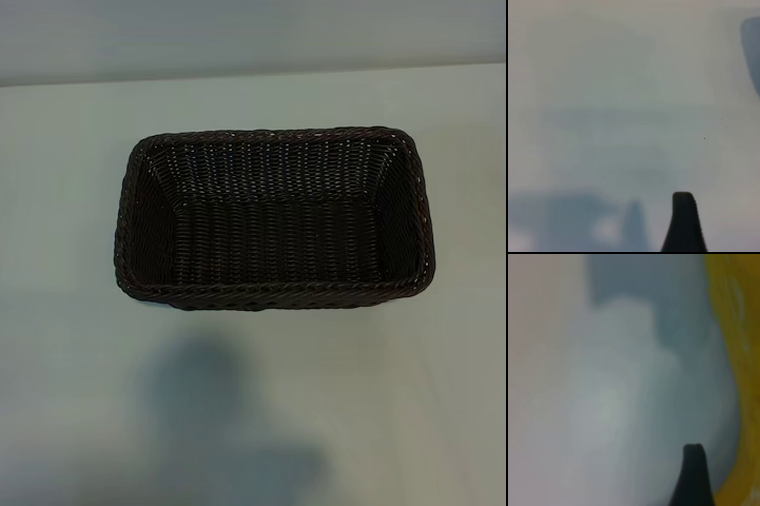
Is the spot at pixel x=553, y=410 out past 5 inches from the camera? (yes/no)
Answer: Yes.
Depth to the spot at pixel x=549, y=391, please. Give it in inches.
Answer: The spot at pixel x=549, y=391 sits about 7.7 inches away.
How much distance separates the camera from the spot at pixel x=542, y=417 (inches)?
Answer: Roughly 7.9 inches from the viewpoint.
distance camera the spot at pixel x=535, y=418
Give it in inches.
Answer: Estimated at 7.9 inches.
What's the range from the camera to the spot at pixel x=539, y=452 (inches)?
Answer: 8.2 inches.
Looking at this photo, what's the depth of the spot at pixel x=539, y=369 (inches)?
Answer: Somewhere near 7.5 inches.
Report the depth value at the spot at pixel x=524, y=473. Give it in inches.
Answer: Its depth is about 8.3 inches.
